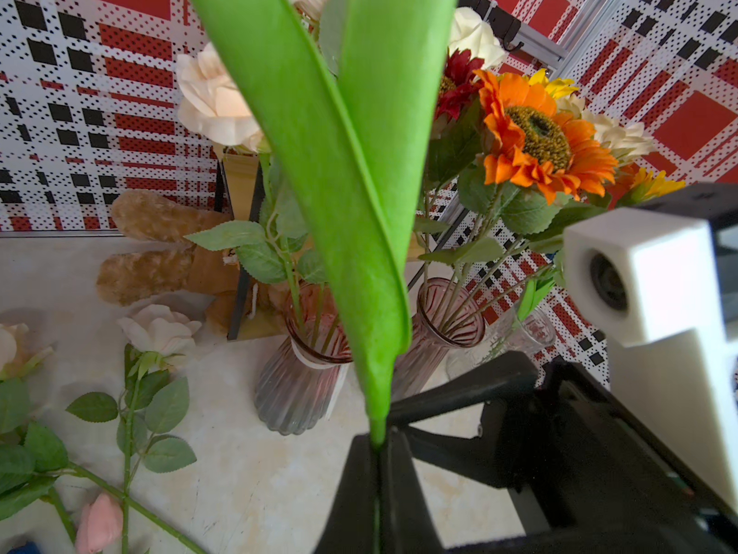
For point 266,519 and point 731,412, whose distance to the camera is larger?
Point 266,519.
distance from camera to point 682,492? (in centimetres)
About 8.9 centimeters.
Who's farther from the camera here, point 556,51 or point 336,278?
Point 556,51.
Point 266,519 from point 530,210, distance? (in centimetres)
About 42.3 centimeters.
Please report the distance between the lens and point 621,224. (in centimetres)
About 9.1 centimeters.
Is point 530,210 more than 50 centimeters from where the picture was taken?
No.
